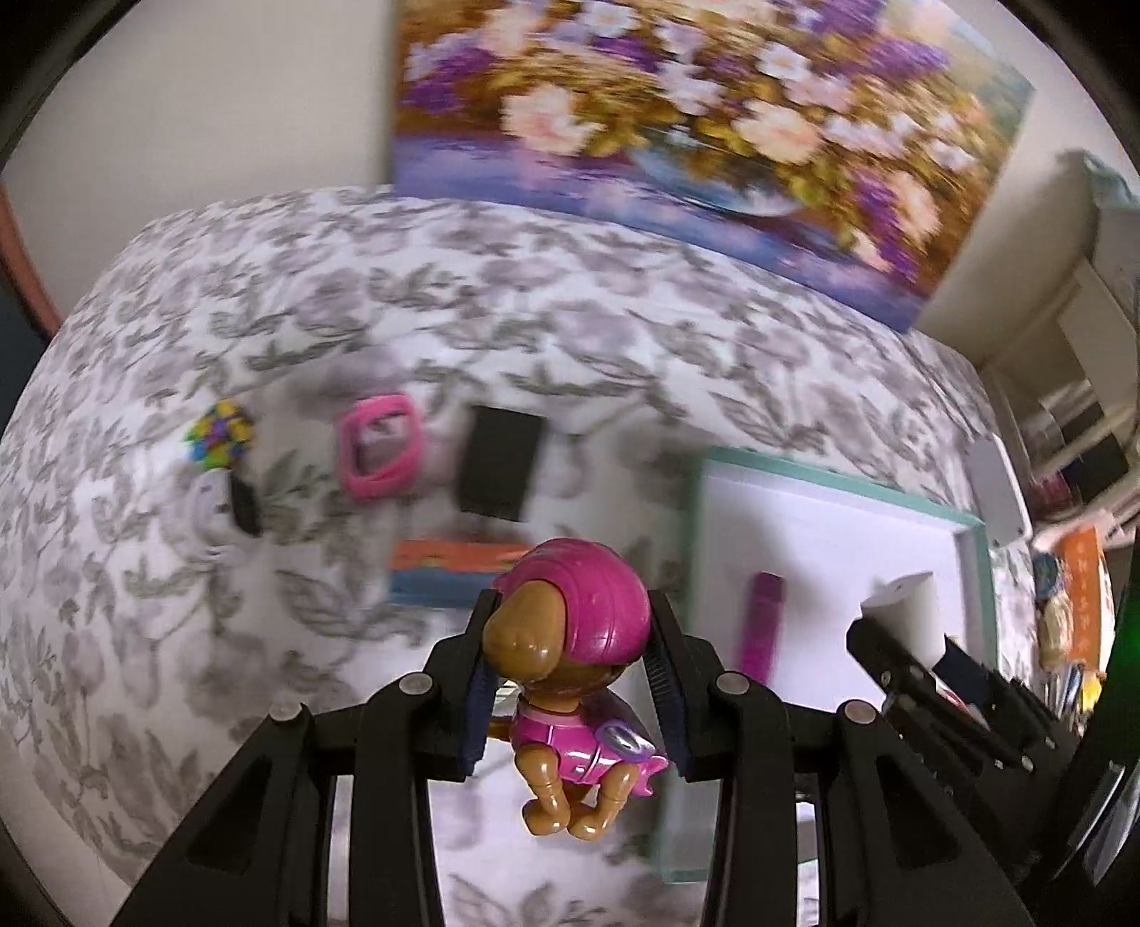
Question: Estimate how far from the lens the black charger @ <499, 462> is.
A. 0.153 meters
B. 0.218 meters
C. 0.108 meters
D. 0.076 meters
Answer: B.

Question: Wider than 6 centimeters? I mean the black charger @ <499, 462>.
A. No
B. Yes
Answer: A.

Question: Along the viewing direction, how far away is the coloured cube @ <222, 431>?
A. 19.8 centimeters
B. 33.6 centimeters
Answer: A.

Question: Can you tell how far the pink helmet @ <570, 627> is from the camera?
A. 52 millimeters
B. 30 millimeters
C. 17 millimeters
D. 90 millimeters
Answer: D.

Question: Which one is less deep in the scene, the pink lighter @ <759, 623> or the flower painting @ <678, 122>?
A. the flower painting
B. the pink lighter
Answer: B.

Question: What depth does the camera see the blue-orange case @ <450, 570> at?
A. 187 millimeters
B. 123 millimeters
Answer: A.

